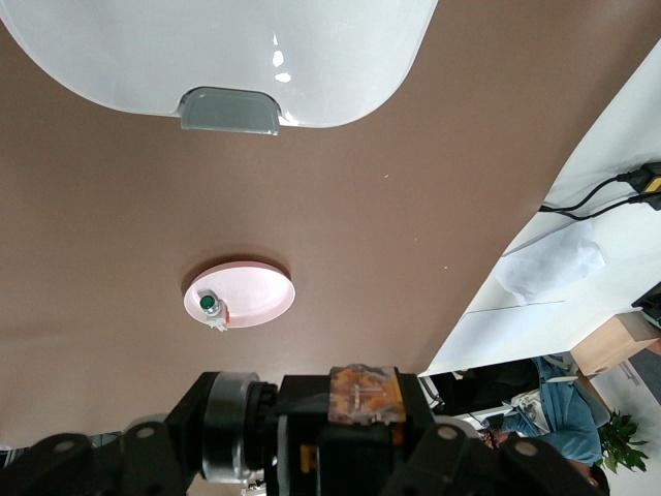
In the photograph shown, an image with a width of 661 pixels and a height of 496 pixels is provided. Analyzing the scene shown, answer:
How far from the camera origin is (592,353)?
128.0 centimetres

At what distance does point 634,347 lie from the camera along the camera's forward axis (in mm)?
1185

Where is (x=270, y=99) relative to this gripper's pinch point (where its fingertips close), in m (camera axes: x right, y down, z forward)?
(-0.032, -0.163, 0.098)

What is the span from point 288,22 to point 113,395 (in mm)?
926

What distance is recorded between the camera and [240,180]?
0.50m

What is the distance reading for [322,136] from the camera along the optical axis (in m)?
0.48

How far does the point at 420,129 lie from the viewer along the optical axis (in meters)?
0.50

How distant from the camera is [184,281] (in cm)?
63.2

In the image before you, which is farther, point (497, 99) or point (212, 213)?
point (212, 213)

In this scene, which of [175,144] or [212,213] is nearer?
[175,144]

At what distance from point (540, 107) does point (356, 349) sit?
2.169 ft

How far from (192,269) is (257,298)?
0.13 meters

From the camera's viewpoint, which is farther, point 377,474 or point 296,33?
point 296,33

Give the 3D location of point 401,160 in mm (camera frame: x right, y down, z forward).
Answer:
(90, -122, 533)

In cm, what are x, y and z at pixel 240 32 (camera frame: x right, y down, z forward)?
(-5.3, -12.5, 22.6)

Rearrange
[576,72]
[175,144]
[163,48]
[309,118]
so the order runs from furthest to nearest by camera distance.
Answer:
[576,72] > [175,144] > [309,118] > [163,48]

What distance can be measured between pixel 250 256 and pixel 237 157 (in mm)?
189

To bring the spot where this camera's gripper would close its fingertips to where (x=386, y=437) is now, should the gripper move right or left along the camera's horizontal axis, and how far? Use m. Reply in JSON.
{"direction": "right", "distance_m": 0.025}

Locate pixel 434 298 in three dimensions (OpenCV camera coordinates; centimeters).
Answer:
(21.4, 9.7, 85.1)

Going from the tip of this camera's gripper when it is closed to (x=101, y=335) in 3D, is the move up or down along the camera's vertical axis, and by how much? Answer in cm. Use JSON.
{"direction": "down", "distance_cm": 8.3}

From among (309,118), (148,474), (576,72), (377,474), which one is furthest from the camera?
(576,72)

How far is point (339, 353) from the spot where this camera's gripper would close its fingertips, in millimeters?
830

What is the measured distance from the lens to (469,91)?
471 mm

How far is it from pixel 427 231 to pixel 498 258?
212 millimetres

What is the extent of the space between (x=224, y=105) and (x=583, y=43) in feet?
1.41

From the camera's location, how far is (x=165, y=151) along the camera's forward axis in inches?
17.56

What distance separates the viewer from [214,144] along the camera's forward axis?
1.484 feet
